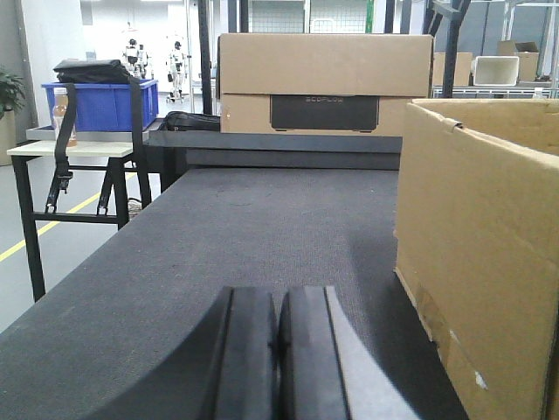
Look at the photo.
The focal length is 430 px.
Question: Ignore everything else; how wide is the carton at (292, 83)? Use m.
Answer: 0.22

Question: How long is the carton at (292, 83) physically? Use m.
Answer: 0.48

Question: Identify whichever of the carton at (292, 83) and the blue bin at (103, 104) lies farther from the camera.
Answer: blue bin

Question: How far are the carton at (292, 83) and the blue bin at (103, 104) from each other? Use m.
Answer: 0.83

